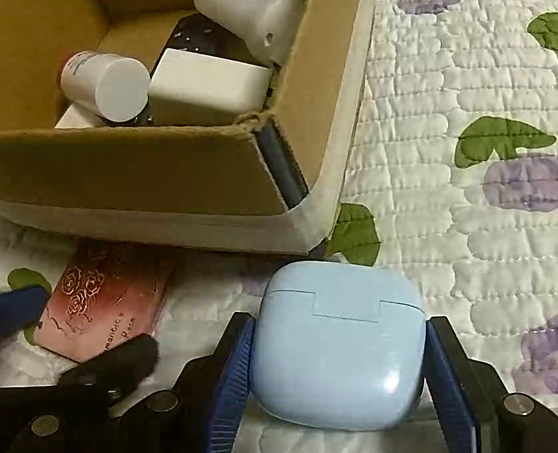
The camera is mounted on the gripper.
**Question:** nearer the camera? the surface at (198,209) or the surface at (429,4)
Answer in JSON.
**Answer:** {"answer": "surface at (198,209)"}

**Question:** Which of the surface at (459,153) or the surface at (467,286) is the shorter distance from the camera? Answer in JSON.
**Answer:** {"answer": "surface at (467,286)"}

**Question:** Does the surface at (46,225) or the surface at (164,47) sit farther from the camera? Answer in JSON.
**Answer:** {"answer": "surface at (164,47)"}

**Question:** How far into the scene is the surface at (95,253), counting from the camera, in centimeters? Answer in JSON.
**Answer:** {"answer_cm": 20}

**Question:** How far is the surface at (429,4) located from the surface at (46,225), in centimeters? Answer in JSON.
**Answer:** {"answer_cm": 26}

**Question:** Next, the distance between the surface at (467,286) and the surface at (459,153). [centimeters] Answer in JSON.
**Answer:** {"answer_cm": 7}

